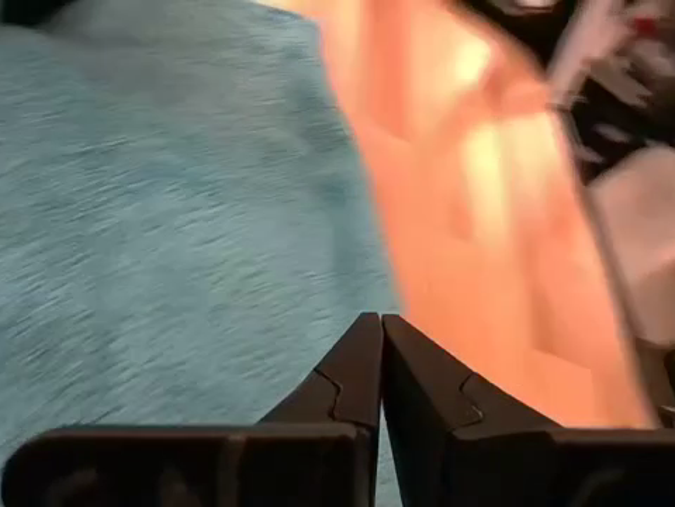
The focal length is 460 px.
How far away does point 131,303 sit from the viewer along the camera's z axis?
15.8 centimetres

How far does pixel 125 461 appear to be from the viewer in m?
0.034

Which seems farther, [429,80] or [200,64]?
[429,80]

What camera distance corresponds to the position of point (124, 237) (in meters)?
0.169

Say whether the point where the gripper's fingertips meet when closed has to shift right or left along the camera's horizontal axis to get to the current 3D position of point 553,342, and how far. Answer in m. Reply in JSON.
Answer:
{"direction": "right", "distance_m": 0.116}

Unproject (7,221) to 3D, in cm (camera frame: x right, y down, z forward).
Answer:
(-10.9, -1.0, 15.2)

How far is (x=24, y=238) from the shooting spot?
0.152 metres

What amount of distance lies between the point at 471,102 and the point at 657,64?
372mm

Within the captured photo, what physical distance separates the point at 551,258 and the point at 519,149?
11.7 cm

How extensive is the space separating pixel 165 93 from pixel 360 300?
134 mm

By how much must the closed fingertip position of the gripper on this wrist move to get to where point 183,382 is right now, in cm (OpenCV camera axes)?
(-6.4, 2.3, 4.3)

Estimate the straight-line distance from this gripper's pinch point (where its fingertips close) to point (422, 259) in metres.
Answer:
0.142

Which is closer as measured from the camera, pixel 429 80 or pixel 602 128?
pixel 429 80

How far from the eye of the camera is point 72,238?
0.523ft

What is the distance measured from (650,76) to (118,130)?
66.0cm

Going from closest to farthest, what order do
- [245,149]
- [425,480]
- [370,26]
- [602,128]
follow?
[425,480] < [245,149] < [370,26] < [602,128]

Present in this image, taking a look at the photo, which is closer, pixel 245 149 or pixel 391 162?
pixel 245 149

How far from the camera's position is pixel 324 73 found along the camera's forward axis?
296mm

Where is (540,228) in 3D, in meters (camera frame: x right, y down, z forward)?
(0.150, -0.018, 0.332)

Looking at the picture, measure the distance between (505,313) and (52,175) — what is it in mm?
229

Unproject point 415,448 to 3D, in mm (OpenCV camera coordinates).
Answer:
(13, 31, 73)

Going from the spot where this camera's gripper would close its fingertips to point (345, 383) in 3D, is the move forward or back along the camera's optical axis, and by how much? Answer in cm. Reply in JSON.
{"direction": "back", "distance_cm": 4.0}

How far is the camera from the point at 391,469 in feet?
0.562

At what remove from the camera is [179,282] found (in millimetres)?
171

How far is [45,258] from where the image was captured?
152 millimetres

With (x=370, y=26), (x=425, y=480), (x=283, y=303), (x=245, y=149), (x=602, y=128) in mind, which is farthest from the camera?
(x=602, y=128)

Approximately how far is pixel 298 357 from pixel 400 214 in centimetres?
11.3
